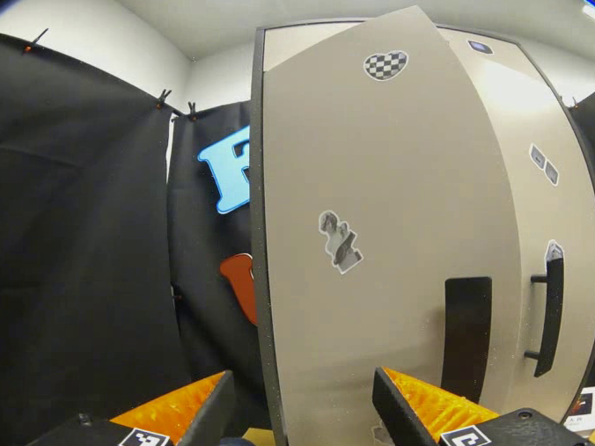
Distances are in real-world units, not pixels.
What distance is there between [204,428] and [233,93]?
5.331 ft

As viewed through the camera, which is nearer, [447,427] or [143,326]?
[447,427]

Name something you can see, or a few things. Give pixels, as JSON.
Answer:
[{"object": "small card", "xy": [584, 410]}]

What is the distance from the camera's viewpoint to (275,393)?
30.6 cm

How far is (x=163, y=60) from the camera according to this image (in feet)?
4.228

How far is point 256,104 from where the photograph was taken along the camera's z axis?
35.8 centimetres

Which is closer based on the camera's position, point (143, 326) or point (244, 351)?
point (143, 326)

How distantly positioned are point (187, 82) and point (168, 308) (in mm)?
1509

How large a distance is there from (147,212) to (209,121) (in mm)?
462

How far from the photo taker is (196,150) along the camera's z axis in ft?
3.266

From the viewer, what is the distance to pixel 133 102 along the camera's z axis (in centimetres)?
75.8

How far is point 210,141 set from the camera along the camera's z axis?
99.3cm

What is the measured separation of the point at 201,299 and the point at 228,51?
166.7 centimetres

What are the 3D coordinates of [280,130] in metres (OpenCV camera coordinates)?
(-0.021, -0.122, 0.314)

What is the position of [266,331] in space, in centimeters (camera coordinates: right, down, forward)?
(-3.9, 14.6, 31.7)

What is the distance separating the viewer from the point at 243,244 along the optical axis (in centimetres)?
92.7

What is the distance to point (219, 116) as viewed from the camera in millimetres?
1004

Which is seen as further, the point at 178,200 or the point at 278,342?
the point at 178,200
